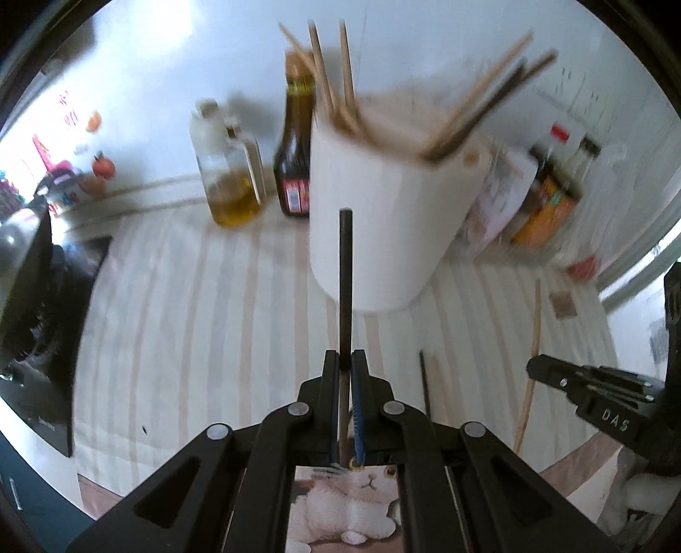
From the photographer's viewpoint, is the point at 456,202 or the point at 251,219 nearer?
the point at 456,202

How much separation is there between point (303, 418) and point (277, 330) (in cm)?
21.5

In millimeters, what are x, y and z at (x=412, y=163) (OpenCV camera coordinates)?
(36, -66, 128)

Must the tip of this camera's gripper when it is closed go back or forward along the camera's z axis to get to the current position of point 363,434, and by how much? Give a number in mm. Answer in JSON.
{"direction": "back", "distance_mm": 65}

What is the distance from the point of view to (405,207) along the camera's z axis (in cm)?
15.1

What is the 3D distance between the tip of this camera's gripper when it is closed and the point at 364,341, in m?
0.149

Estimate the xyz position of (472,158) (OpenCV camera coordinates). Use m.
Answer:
(0.085, -0.085, 0.147)

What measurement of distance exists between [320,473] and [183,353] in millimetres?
195

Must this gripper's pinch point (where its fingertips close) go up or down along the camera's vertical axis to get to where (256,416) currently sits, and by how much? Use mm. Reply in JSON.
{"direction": "down", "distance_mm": 97}

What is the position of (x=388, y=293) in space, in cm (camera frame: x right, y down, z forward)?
(3.9, 0.8, 24.3)

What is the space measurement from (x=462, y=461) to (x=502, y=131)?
41.0 cm

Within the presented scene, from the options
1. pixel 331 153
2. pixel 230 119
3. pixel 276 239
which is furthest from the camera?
pixel 276 239

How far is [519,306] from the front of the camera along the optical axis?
314 mm

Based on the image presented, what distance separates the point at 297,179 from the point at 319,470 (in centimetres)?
31.5

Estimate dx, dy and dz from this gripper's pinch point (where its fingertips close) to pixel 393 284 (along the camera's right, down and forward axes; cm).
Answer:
(4.2, -3.6, 9.9)

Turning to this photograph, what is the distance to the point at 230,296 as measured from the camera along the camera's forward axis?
0.285m

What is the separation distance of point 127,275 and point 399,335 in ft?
1.242

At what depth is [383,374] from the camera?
0.855 feet

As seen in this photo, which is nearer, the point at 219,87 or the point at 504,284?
the point at 219,87

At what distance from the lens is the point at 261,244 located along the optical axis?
1.057 ft

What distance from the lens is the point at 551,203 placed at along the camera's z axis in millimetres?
257

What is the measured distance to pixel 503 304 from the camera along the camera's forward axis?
0.313 metres

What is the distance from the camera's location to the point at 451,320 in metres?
0.296

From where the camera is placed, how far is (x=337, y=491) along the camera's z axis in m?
0.202

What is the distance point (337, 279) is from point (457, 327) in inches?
6.22

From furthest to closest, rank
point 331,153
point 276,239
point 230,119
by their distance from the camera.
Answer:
point 276,239 → point 230,119 → point 331,153

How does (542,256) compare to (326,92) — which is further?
(542,256)
